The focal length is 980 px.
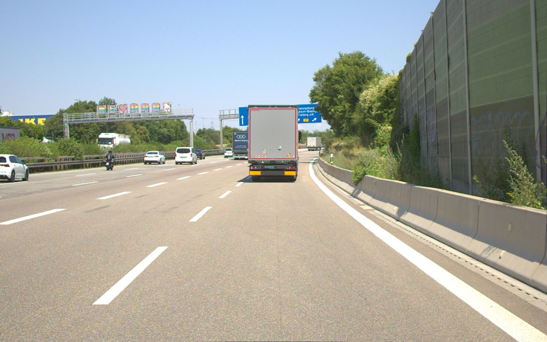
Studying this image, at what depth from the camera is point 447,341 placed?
7.98 m

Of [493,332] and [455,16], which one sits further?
[455,16]

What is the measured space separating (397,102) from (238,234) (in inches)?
1358

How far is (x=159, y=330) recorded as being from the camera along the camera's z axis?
844cm

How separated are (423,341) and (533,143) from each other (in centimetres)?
904

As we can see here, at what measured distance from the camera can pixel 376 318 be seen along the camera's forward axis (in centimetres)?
903

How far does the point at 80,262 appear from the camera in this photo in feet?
45.0

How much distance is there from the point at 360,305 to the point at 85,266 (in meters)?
4.84

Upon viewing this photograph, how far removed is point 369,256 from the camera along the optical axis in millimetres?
14493

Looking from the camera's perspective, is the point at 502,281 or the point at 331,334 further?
the point at 502,281

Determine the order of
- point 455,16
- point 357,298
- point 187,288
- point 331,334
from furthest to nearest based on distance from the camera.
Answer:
point 455,16 → point 187,288 → point 357,298 → point 331,334

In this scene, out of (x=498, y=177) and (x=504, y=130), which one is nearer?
(x=498, y=177)

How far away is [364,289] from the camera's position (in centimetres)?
1105

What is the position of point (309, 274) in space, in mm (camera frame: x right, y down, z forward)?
(483, 1337, 12346)

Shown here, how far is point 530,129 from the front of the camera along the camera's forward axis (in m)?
16.3

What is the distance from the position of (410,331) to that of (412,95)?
129 feet

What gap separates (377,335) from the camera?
8.25 metres

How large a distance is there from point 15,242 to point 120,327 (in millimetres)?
8755

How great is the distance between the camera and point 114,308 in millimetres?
9637

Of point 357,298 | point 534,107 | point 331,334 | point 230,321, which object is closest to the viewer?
point 331,334

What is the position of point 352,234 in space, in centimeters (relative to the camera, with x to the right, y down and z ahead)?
(151, 125, 1826)

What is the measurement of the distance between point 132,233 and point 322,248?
4.35 metres

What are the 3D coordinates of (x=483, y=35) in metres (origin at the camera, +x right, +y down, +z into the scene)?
(4.10, -2.53, 18.87)
